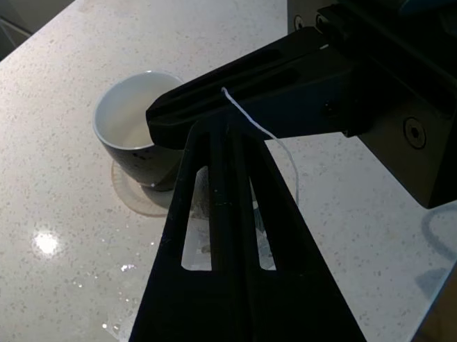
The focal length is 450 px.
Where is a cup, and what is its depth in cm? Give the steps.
Location: (148, 161)
Opposite edges: (137, 181), (138, 74)
Apparent size = √((138 − 137)² + (181 − 74)²) = 107 px
Actual size ≈ 10.1 cm
Distance from the camera = focal length × actual size ÷ apparent size = 450 × 10.1 ÷ 107 = 42.5 cm
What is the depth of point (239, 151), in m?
0.113
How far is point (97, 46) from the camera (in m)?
0.613
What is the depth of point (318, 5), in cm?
18.1
